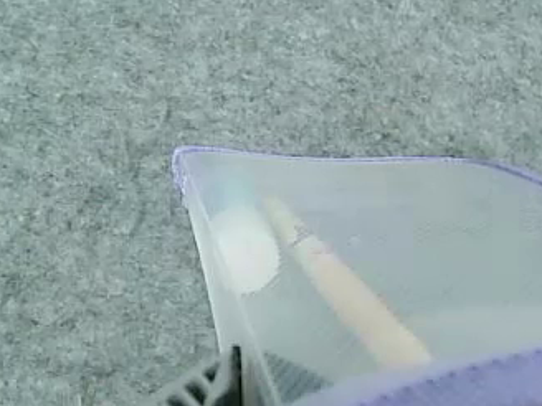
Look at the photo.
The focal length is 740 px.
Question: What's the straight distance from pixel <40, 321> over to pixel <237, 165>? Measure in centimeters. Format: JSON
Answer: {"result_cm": 9.2}

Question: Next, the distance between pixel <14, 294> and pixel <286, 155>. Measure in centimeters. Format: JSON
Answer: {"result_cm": 11.6}

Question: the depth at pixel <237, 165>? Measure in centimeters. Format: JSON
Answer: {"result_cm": 29.2}

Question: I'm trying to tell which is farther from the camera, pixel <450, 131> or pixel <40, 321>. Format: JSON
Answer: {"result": "pixel <450, 131>"}

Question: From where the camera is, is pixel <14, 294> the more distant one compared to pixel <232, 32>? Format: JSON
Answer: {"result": false}

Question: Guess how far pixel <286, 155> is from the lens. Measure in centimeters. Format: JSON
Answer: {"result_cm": 30.4}

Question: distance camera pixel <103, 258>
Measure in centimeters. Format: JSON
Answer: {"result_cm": 27.5}

